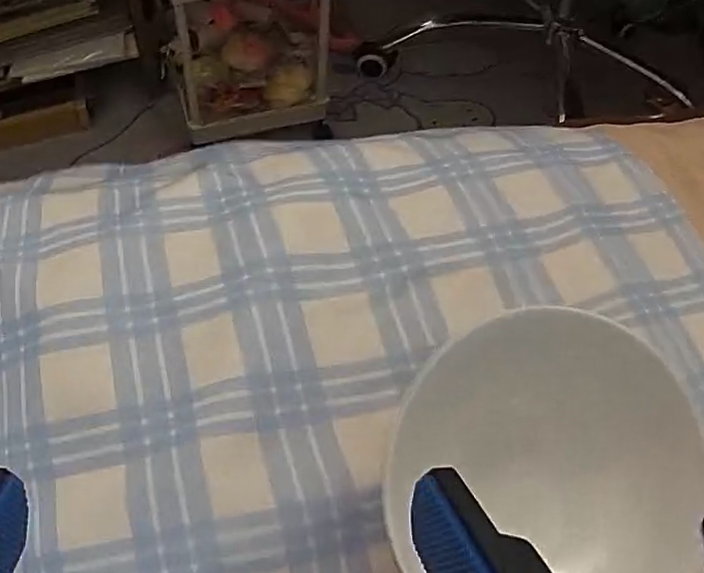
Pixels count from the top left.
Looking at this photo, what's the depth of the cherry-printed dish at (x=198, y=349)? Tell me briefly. There isn't a cherry-printed dish in this view.
At which pixel can you see the bowl, and how far away, in cm? (x=549, y=464), 20 centimetres
Locate the blue-and-cream checked blanket and estimate the distance from the camera (cm). (x=130, y=365), 22 centimetres
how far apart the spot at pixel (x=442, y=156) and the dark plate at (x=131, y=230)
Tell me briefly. The camera can't see the dark plate from here.
What's the range from the camera to the spot at pixel (x=122, y=67)? Tell me briefly. Estimated at 91 centimetres.
